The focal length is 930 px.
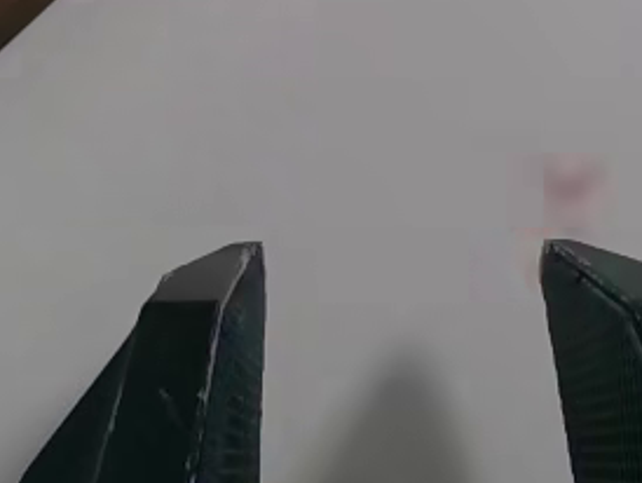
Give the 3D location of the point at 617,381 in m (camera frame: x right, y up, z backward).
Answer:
(0.026, -0.012, -0.082)

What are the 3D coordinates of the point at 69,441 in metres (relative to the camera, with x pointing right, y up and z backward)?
(-0.019, -0.015, -0.072)

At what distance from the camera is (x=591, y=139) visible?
0.454ft

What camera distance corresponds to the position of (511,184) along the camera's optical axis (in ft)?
0.442

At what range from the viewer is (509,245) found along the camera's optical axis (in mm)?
129

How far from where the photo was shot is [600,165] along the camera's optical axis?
0.135 metres

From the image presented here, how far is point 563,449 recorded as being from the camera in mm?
111

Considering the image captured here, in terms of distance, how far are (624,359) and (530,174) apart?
0.060 m

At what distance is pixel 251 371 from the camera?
0.361 feet

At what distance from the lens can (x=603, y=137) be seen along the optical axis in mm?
138

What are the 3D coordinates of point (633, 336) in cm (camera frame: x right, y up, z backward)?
(2.6, -0.8, -7.8)

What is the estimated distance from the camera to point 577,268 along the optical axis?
10.0 centimetres

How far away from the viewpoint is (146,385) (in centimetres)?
7.6
